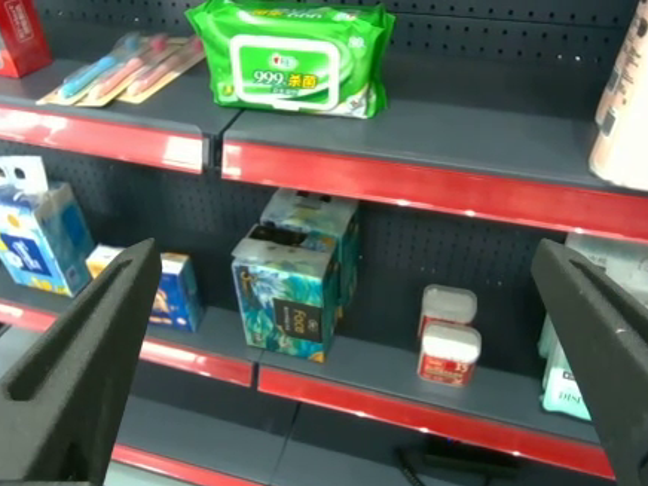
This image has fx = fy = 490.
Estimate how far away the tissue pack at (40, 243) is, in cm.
79.3
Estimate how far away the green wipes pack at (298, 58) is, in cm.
52.1
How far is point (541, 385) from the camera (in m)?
0.752
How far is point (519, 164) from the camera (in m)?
0.462
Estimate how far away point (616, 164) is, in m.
0.432
